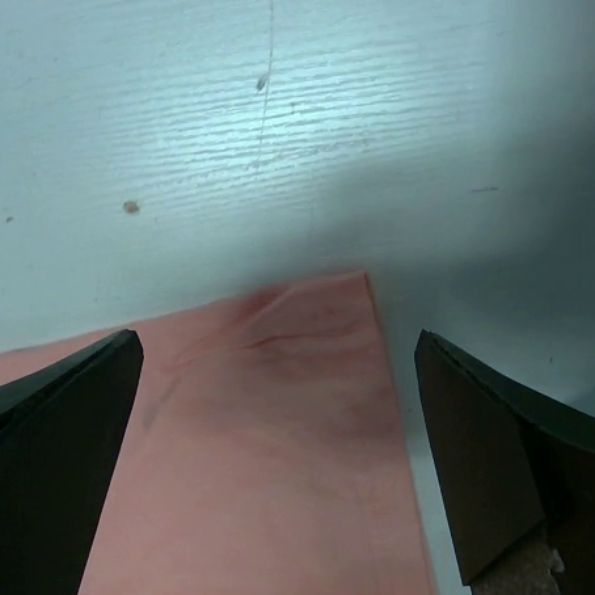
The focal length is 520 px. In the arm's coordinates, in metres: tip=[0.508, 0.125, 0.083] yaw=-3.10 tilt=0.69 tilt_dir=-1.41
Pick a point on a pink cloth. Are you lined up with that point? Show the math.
Pink cloth: at (262, 482)
Where the gripper would land if it went straight down: (300, 295)
Error right in the image: about -0.018 m
Error up in the image: about -0.090 m
Image right, in the arm's axes = (cos(yaw), sin(yaw)) = (cos(-3.10), sin(-3.10)) = (-0.999, -0.042)
Image up, in the arm's axes = (-sin(yaw), cos(yaw)) = (0.042, -0.999)
Move = error right * image right + error up * image up = -0.018 * (-0.999, -0.042) + (-0.090) * (0.042, -0.999) = (0.014, 0.091) m
Target = tip + move = (0.508, 0.125) + (0.014, 0.091) = (0.522, 0.216) m
Distance to move = sqrt(0.014^2 + 0.091^2) = 0.092 m
Lined up (within 0.02 m)? 0.092 >= 0.02, so no
